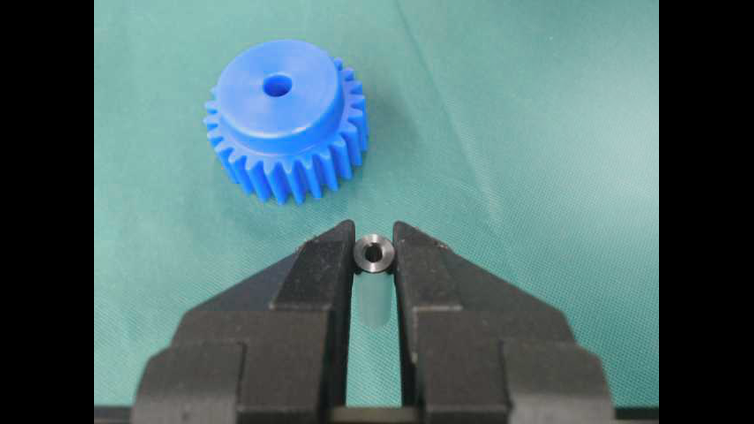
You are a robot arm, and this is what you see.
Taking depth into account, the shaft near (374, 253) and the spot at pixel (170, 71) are 0.245 m apart.
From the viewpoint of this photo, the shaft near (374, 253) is 0.146 m away.
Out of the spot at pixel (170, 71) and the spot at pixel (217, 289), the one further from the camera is the spot at pixel (170, 71).
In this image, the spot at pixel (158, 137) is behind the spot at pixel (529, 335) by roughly 0.227 m.
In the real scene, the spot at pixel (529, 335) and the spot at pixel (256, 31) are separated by 0.309 m, point to point.
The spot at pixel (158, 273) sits 0.274 m from the camera.
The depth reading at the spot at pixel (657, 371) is 0.236 m.
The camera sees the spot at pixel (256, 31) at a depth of 0.349 m.
